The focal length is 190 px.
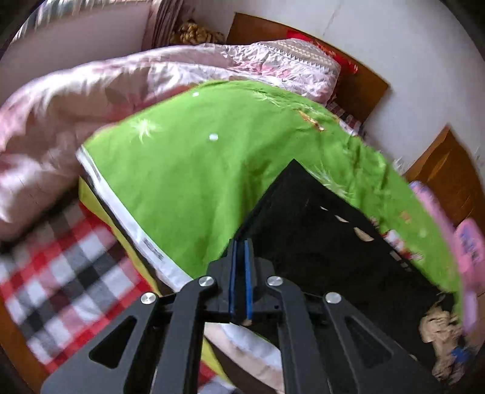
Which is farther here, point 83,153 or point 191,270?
point 83,153

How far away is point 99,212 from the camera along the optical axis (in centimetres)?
24.9

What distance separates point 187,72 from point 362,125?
1469mm

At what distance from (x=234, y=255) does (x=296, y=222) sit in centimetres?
8.1

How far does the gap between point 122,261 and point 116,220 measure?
13.9 centimetres

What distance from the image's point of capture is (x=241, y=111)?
247 millimetres

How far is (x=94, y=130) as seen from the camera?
10.42 inches

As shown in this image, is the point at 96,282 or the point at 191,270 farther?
the point at 96,282

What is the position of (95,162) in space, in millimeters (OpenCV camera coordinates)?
(-194, -49, 188)

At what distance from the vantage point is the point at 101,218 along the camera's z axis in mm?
257

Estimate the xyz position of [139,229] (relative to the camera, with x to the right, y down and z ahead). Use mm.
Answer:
(-95, 28, 155)

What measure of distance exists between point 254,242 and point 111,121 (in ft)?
1.23

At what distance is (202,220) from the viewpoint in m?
0.16

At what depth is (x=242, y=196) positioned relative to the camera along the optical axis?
0.17 metres

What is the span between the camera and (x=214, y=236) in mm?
157

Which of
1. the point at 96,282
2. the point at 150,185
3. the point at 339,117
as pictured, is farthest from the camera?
the point at 339,117

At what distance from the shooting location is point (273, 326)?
115 mm

